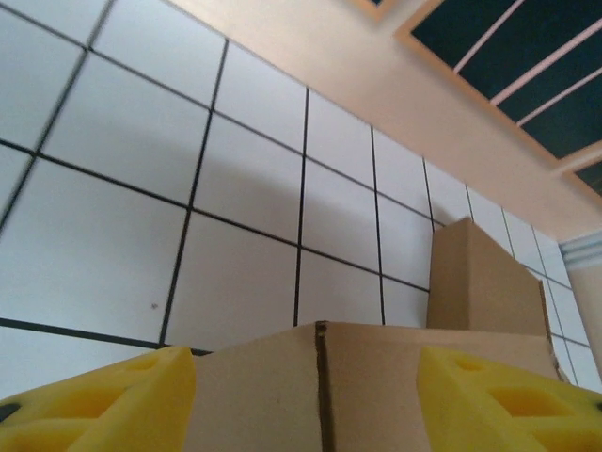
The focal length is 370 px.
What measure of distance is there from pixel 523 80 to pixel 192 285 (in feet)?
1.313

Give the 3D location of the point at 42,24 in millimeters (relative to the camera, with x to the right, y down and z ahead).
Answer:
(-182, -144, 261)

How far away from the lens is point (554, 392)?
6.7cm

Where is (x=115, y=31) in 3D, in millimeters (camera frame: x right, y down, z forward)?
(-147, -157, 295)

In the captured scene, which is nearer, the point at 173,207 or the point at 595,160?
the point at 173,207

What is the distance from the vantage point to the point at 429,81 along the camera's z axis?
406 mm

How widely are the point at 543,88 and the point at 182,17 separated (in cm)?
38.5

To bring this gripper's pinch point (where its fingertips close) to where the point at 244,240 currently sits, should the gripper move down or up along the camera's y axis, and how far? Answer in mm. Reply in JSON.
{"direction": "up", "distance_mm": 24}

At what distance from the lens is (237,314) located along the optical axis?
0.878 ft

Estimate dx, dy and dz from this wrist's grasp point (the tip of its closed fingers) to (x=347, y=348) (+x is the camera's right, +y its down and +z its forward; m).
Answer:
(0.014, 0.004, 0.024)

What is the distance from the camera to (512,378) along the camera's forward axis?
72mm

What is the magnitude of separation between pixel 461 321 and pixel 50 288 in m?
0.333

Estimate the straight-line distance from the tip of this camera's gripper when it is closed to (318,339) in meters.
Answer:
0.023

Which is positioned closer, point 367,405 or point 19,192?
point 367,405

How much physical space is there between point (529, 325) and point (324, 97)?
0.345 metres

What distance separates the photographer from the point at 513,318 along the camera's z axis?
396mm

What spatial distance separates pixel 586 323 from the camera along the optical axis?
0.648 m

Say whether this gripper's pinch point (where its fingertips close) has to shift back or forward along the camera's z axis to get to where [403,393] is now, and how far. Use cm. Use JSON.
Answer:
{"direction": "forward", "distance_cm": 2.8}

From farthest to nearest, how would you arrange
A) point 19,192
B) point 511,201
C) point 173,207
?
point 511,201 > point 173,207 > point 19,192

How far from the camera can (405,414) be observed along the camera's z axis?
4.66 inches

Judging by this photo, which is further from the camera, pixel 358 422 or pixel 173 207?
pixel 173 207

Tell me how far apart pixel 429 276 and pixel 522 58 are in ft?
0.806

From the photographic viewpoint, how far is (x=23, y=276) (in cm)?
20.1

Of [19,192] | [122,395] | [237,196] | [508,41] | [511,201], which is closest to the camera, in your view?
[122,395]

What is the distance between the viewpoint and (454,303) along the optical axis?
37.2 cm

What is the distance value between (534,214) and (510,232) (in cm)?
7.5

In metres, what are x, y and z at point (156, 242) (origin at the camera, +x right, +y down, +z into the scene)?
(-0.097, 0.010, 0.252)
